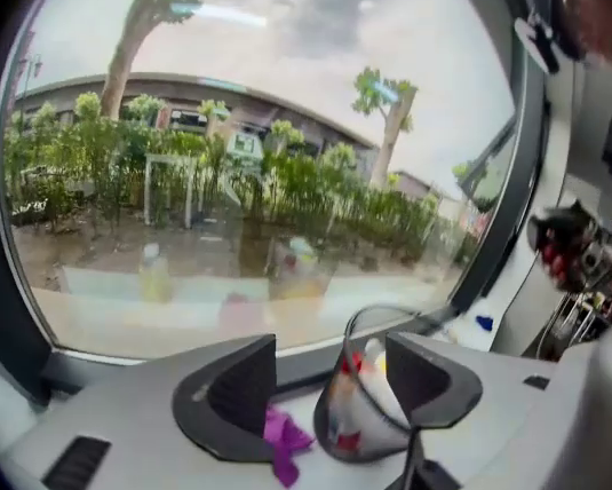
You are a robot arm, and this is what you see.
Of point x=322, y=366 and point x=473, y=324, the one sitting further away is point x=473, y=324.
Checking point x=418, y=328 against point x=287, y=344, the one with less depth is point x=287, y=344.
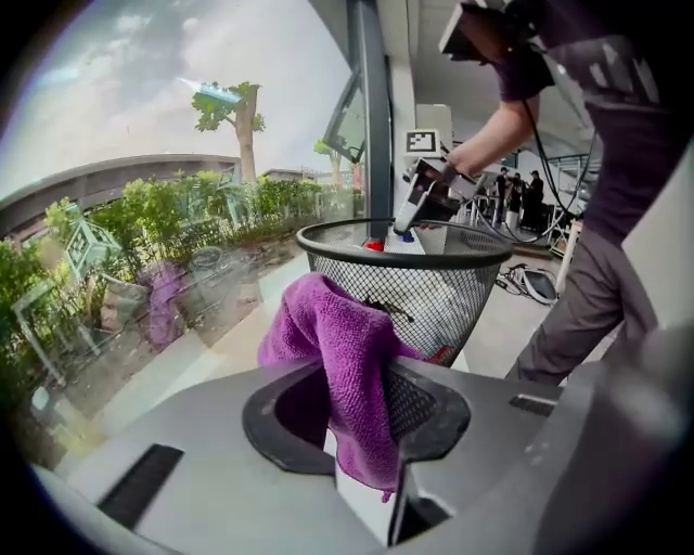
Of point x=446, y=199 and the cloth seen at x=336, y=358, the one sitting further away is point x=446, y=199.
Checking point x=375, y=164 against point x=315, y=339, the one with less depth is point x=315, y=339.
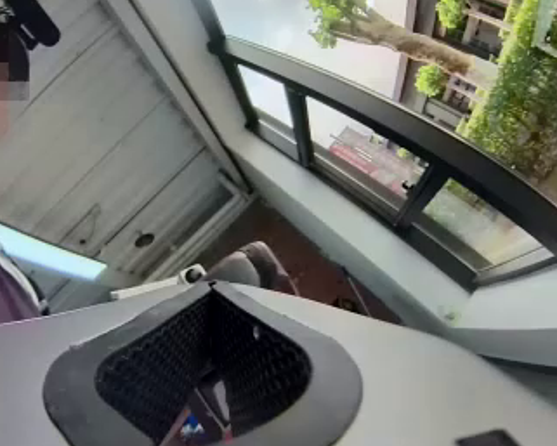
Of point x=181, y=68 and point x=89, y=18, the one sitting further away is point x=181, y=68.
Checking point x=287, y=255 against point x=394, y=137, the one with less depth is point x=394, y=137.
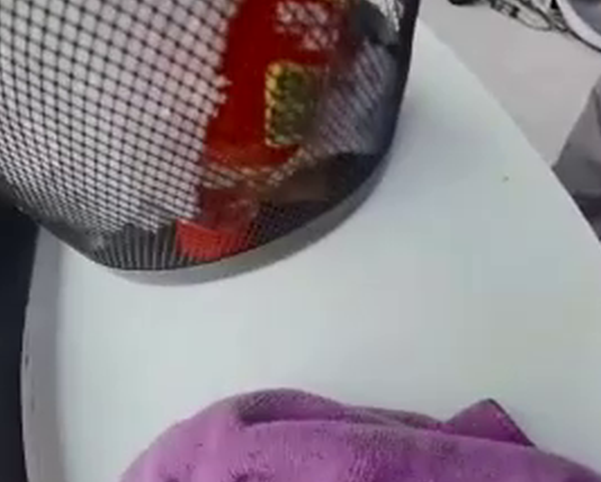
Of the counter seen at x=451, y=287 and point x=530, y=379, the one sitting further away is the counter seen at x=451, y=287.
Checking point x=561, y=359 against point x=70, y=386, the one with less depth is point x=561, y=359.
